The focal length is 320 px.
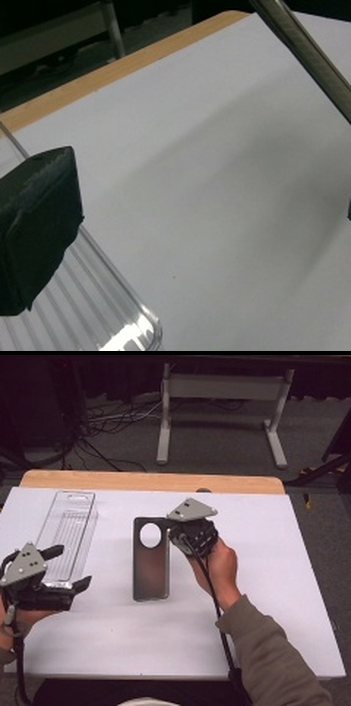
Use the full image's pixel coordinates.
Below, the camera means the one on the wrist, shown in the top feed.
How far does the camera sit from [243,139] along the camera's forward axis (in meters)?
0.336

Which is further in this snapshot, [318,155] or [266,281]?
[318,155]

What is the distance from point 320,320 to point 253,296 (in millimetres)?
44

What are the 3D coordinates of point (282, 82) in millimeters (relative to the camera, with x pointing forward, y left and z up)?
(409, -142, 122)

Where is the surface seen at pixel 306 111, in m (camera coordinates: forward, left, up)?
(0.358, -0.152, 0.074)

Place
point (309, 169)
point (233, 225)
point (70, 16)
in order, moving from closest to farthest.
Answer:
point (233, 225), point (309, 169), point (70, 16)

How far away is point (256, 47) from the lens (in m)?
0.492

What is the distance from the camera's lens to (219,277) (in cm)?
22.8

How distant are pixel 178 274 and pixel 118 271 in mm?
44

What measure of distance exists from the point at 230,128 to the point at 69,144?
0.183m

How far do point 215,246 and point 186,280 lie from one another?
0.116 ft

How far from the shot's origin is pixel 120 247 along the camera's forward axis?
258 mm

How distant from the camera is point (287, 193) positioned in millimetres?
275

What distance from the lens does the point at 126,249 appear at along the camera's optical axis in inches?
10.06

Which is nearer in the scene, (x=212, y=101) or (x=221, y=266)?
(x=221, y=266)

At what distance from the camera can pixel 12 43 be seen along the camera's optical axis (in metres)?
1.544

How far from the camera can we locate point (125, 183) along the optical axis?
0.311 metres
